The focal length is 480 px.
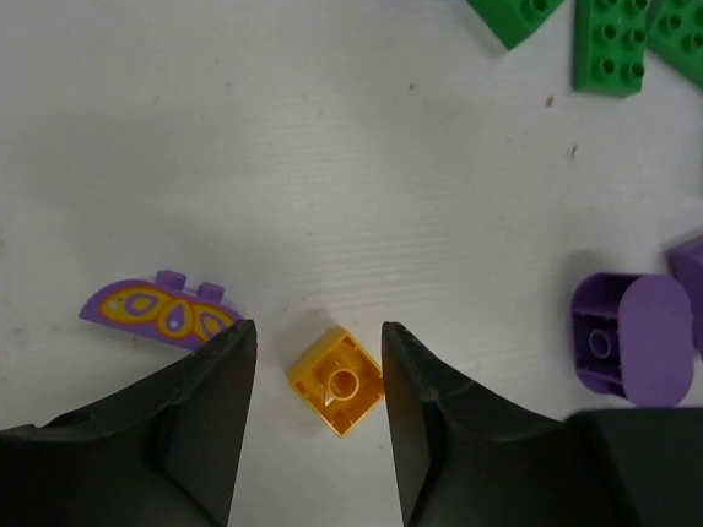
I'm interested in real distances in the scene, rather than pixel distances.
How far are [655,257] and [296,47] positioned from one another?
20.8cm

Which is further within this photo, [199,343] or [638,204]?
[638,204]

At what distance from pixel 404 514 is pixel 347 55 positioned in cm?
18.3

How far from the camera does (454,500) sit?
6.5 cm

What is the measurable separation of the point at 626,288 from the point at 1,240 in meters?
0.262

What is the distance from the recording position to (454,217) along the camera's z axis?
22.5 centimetres

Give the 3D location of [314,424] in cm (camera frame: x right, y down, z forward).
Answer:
(-1.7, 7.2, 21.1)

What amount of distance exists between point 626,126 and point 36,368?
0.293 metres

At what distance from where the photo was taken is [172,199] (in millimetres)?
197

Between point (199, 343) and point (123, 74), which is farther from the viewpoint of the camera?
point (123, 74)

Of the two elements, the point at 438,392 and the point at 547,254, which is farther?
the point at 547,254

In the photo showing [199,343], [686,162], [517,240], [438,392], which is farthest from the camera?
[686,162]

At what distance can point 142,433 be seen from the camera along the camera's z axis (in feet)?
0.214

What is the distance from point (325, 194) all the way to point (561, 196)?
117 millimetres

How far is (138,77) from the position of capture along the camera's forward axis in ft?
0.636

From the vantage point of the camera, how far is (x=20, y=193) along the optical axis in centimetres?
18.4

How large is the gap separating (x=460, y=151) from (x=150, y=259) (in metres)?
0.146

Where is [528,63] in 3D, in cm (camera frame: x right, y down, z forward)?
(8.5, -9.6, 23.3)

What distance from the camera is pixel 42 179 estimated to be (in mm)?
186

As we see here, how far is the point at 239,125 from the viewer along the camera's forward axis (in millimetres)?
203

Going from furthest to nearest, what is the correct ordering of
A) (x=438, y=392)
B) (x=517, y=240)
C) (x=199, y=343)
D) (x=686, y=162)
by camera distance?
(x=686, y=162), (x=517, y=240), (x=199, y=343), (x=438, y=392)

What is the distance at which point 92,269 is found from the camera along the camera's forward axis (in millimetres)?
190

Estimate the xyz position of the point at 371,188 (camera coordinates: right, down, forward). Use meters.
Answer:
(0.009, -0.034, 0.216)
